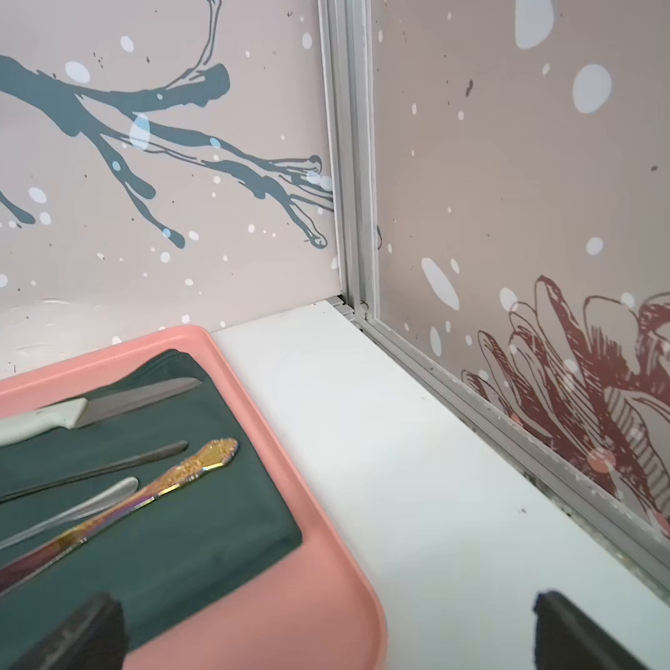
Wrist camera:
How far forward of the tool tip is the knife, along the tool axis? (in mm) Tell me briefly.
Around 236 mm to go.
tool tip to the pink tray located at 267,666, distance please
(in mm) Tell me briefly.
Looks like 127 mm.
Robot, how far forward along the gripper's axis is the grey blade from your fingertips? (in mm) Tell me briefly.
About 255 mm.
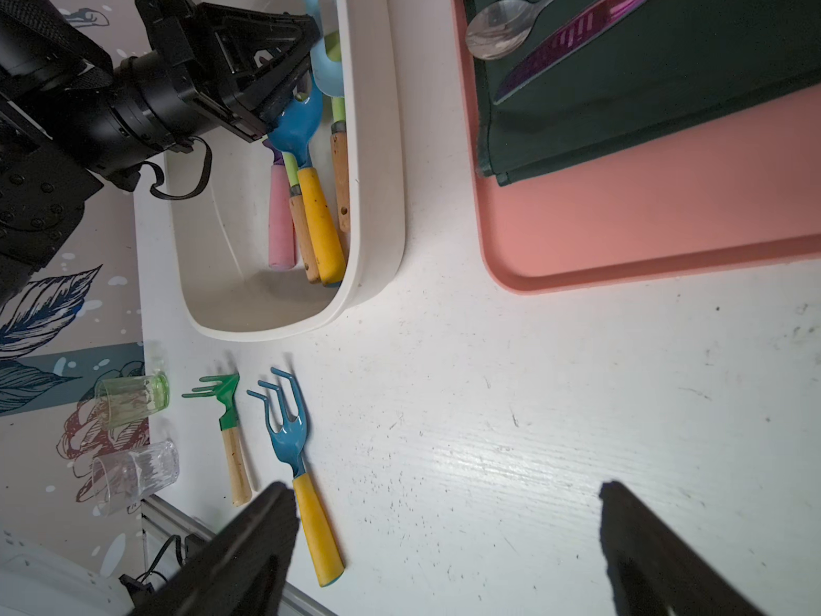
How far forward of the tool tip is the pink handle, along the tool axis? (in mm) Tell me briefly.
Around 303 mm to go.
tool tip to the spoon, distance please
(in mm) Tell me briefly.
Looks like 258 mm.
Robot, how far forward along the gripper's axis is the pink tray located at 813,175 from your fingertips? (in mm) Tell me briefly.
About 114 mm.
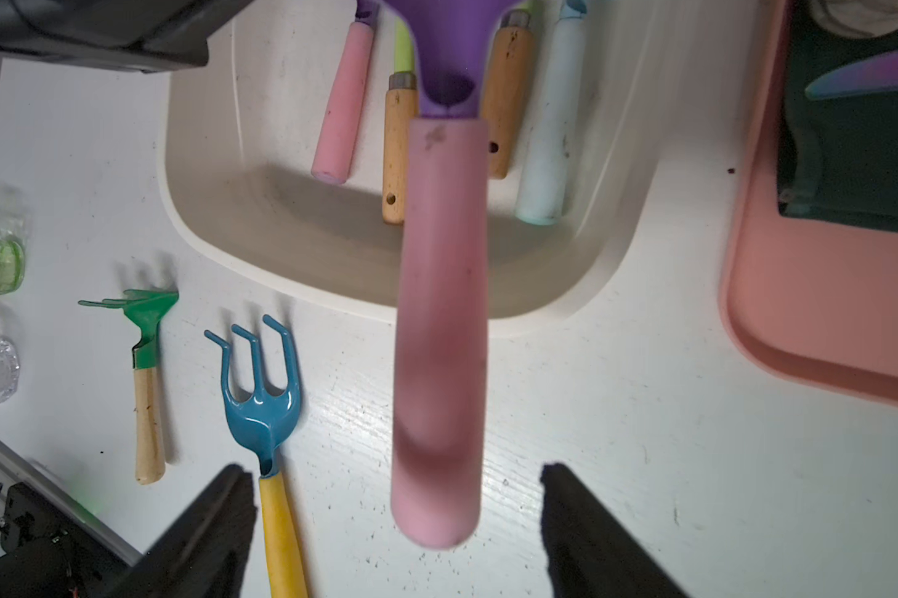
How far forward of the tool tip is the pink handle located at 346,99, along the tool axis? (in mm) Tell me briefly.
Around 234 mm to go.
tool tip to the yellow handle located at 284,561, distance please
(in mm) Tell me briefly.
Looks like 275 mm.
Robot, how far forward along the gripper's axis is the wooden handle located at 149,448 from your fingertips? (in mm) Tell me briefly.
About 180 mm.
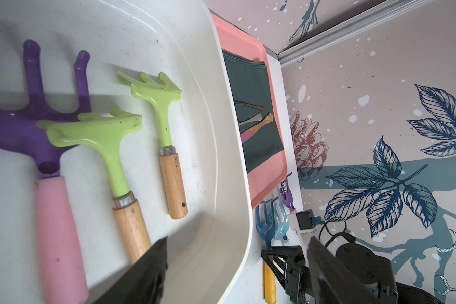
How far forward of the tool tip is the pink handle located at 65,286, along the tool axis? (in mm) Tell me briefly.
Around 11 mm to go.
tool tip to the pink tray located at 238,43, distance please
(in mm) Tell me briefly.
Looks like 436 mm.
